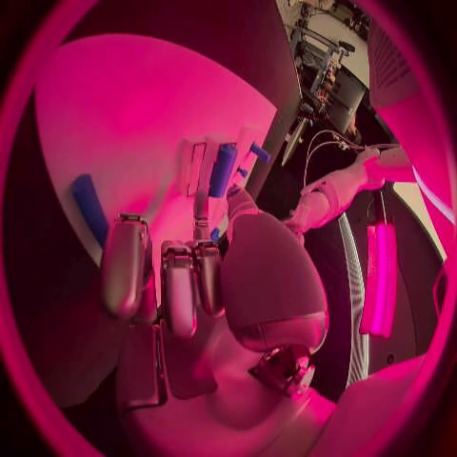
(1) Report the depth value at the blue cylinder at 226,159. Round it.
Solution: ~14 cm
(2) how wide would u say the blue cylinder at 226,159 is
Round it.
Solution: ~2 cm
